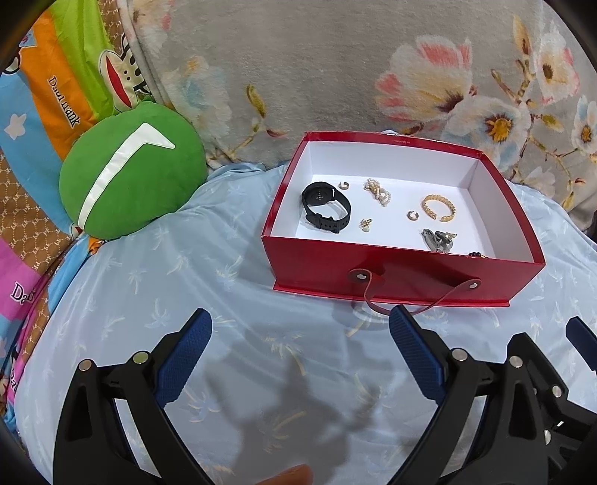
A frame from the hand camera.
1. Of the two, the open red box at [395, 267] and the black watch at [325, 207], which one is farther back?
the black watch
2. So which is further, point [194, 195] or the grey metal clip at [436, 238]?
point [194, 195]
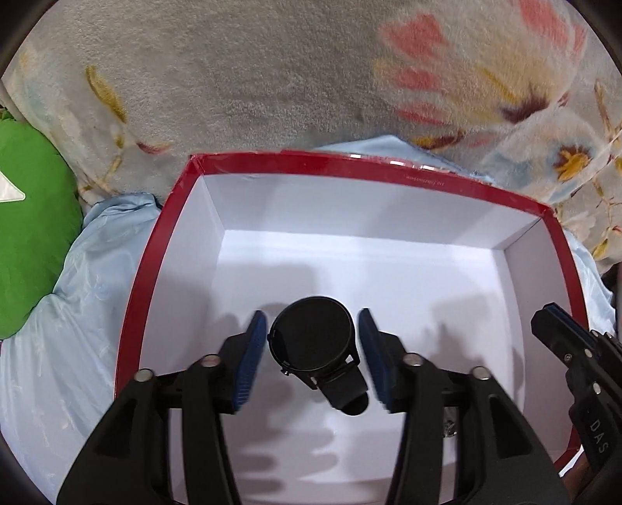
3. Of the two, point [242, 360] and point [295, 249], which one is farther back?
point [295, 249]
4. So which is further, point [413, 115] or point [304, 336]?
point [413, 115]
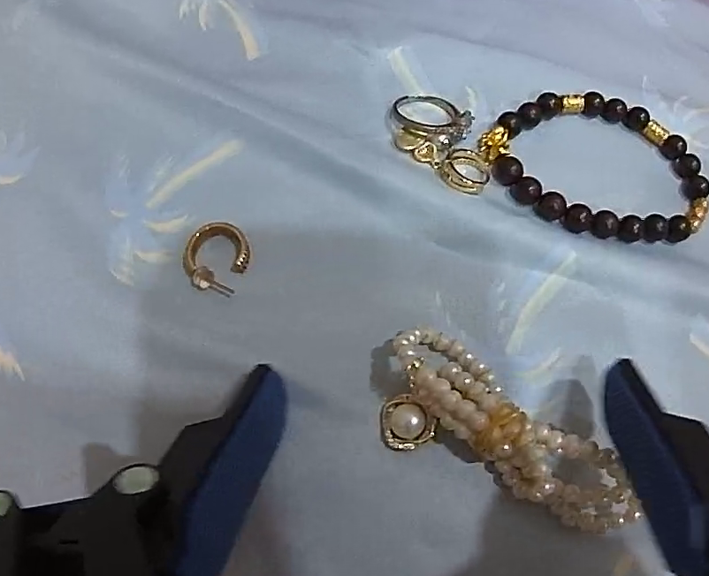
5. Of the two, point [244, 50] and point [464, 375], which one is farther back?
point [244, 50]
6. So which is further, point [302, 489] or point [220, 245]?
point [220, 245]
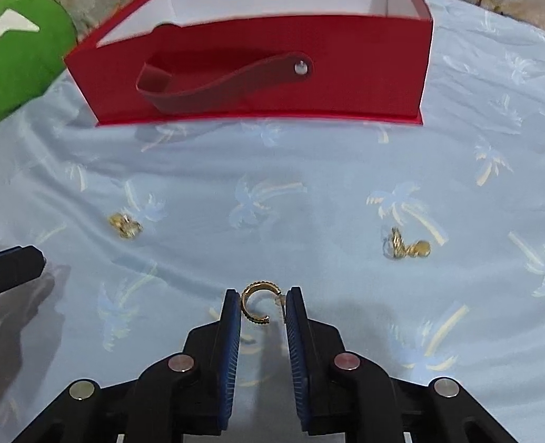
7. Of the two, point [182, 81] and point [243, 229], which one is farther back?
point [182, 81]
8. So which is further, point [390, 243] or point [402, 78]?
point [402, 78]
